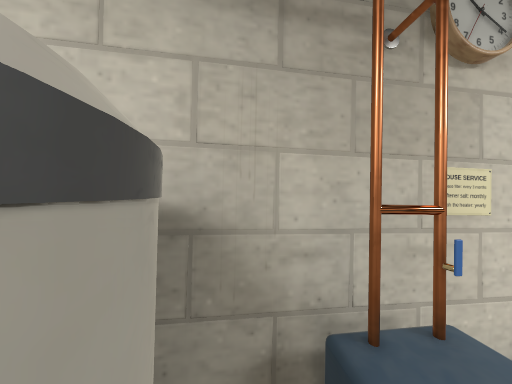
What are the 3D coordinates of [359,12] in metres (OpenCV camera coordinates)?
(0.305, -0.529, 0.591)

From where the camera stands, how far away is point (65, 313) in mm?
97

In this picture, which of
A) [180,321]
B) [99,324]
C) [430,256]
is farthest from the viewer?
[430,256]

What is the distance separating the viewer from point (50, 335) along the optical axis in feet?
0.295

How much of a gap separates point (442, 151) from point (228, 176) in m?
0.492

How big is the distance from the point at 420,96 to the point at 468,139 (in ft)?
0.709

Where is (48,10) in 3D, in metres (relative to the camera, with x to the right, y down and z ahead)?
(-0.488, -0.427, 0.472)

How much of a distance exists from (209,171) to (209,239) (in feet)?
0.580

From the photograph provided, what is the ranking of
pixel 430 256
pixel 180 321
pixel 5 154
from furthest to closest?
pixel 430 256 → pixel 180 321 → pixel 5 154

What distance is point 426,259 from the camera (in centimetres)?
61.6

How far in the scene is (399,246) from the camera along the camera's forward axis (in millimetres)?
603

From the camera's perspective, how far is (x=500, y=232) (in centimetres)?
65.9

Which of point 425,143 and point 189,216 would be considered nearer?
point 189,216

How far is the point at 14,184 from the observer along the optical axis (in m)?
0.075

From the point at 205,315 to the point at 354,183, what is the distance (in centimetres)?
54.4

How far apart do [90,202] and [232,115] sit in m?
0.473

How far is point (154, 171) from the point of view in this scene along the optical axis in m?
0.185

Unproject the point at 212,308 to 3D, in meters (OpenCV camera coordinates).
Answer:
(-0.113, 0.302, 0.520)

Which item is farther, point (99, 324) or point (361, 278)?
point (361, 278)

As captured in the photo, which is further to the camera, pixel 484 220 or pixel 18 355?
pixel 484 220

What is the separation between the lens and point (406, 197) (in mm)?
608

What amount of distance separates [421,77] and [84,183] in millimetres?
867

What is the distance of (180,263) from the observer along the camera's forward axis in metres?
0.510
